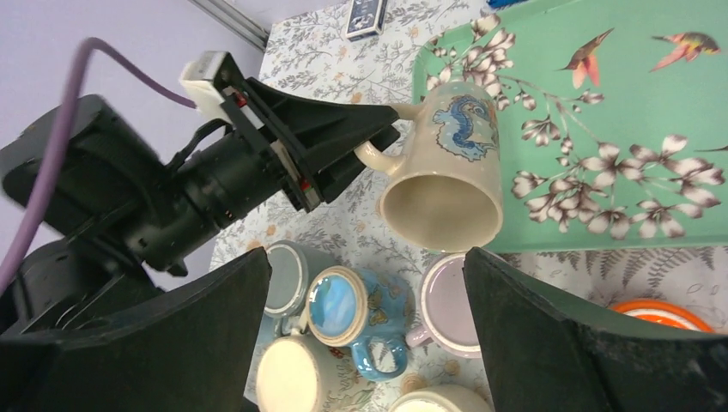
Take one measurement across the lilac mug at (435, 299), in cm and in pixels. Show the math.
Actual size ~ 7.9 cm
Edges: (430, 265), (444, 349)
Apparent size = sqrt((444 - 430)**2 + (349 - 265)**2) = 85 px
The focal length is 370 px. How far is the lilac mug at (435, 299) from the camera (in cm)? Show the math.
Depth = focal length * actual size / apparent size = 370 * 7.9 / 85 = 34.4 cm
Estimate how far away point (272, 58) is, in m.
0.758
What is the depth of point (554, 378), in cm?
7.7
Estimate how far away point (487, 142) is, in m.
0.278
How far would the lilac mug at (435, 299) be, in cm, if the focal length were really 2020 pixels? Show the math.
Depth = focal length * actual size / apparent size = 2020 * 7.9 / 85 = 187.7 cm
